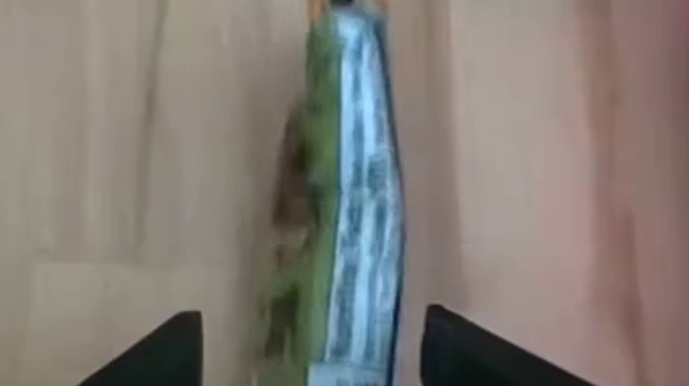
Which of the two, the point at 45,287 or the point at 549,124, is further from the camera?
the point at 549,124

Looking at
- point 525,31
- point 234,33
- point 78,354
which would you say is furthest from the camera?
point 525,31

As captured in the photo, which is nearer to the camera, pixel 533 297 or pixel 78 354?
pixel 78 354

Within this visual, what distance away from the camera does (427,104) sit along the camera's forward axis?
127mm

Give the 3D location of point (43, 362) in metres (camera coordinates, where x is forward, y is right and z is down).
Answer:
(0.090, -0.044, 0.025)

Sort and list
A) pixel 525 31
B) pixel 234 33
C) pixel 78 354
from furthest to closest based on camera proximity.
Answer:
1. pixel 525 31
2. pixel 234 33
3. pixel 78 354

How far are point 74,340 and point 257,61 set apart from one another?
0.188 ft

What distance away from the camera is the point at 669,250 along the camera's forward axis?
140 mm

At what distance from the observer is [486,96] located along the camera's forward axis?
13.2 cm

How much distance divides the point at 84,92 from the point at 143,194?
19 millimetres

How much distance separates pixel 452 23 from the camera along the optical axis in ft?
0.437

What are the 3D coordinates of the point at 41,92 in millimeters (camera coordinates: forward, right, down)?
(99, -48, -16)

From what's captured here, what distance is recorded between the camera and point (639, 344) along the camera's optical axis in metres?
0.133

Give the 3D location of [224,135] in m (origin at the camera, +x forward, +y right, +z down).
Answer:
(0.107, -0.020, -0.010)

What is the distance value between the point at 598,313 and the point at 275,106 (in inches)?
2.86

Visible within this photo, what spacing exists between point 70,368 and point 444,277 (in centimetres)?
6.6

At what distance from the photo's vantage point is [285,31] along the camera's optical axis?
12.2 centimetres

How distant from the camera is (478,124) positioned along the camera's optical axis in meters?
0.130

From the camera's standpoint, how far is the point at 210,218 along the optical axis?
103mm

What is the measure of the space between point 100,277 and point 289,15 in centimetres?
5.9

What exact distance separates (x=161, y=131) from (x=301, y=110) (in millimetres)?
24

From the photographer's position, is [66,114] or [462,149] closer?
[66,114]

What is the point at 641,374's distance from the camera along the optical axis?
13.2 centimetres
